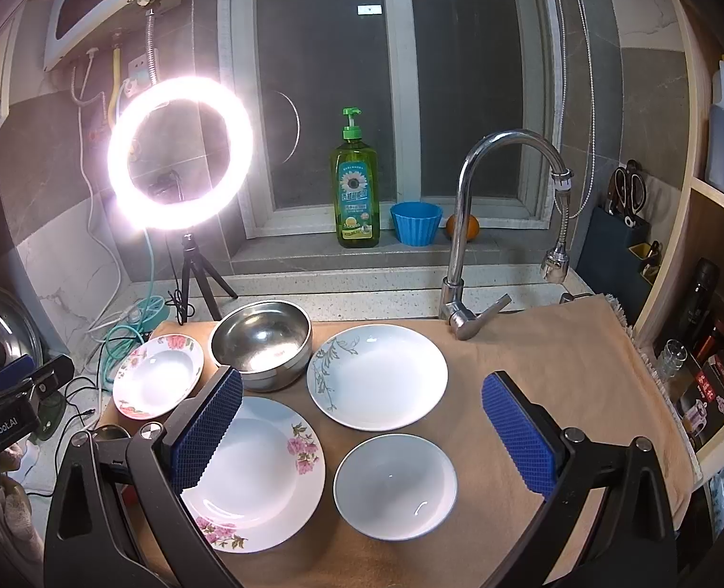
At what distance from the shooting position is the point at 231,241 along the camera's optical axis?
0.603 m

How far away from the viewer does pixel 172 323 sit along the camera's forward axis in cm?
49.7

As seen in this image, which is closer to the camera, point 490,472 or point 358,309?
point 490,472

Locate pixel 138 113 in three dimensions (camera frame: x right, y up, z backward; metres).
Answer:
(-0.352, 0.283, -0.292)

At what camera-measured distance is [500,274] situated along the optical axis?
59.8 centimetres

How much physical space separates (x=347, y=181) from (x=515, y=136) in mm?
314

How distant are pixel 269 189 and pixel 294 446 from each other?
562mm

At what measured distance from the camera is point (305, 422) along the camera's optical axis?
30.8cm

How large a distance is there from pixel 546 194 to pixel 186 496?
2.960ft

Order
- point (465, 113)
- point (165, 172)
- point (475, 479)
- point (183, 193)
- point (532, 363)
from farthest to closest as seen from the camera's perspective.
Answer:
point (465, 113) > point (165, 172) > point (183, 193) > point (532, 363) > point (475, 479)

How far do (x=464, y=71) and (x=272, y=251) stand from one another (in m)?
0.601

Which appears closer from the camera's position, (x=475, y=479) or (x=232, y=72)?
(x=475, y=479)

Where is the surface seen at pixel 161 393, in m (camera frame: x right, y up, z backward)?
(-0.311, -0.157, -0.357)

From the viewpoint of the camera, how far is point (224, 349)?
0.373 meters

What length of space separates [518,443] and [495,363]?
0.345 m

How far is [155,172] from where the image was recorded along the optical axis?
0.460m

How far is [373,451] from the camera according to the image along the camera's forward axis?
0.838ft

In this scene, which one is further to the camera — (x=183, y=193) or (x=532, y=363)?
(x=183, y=193)

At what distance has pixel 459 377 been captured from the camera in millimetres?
377

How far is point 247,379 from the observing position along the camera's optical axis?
0.322 m

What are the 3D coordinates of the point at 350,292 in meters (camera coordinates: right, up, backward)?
(-0.024, 0.003, -0.622)

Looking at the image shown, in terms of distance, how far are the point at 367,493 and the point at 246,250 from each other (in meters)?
0.565

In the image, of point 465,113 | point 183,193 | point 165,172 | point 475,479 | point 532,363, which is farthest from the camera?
point 465,113
